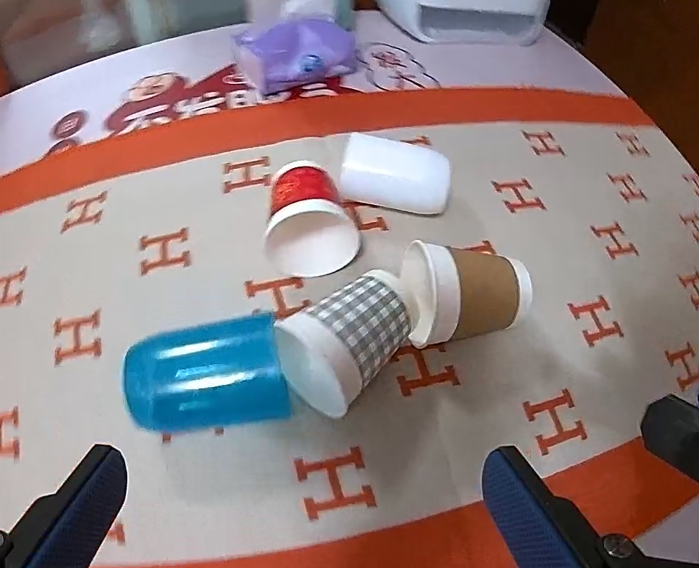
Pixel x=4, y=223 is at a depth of 38.6 cm.
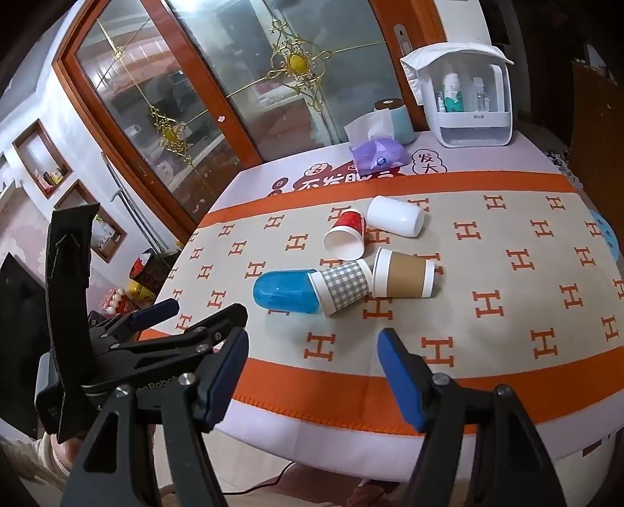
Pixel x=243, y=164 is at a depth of 93.5 cm.
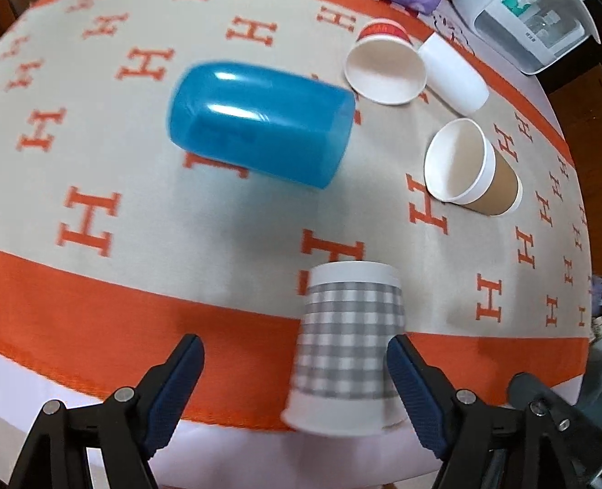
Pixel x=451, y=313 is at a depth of 21.2 cm.
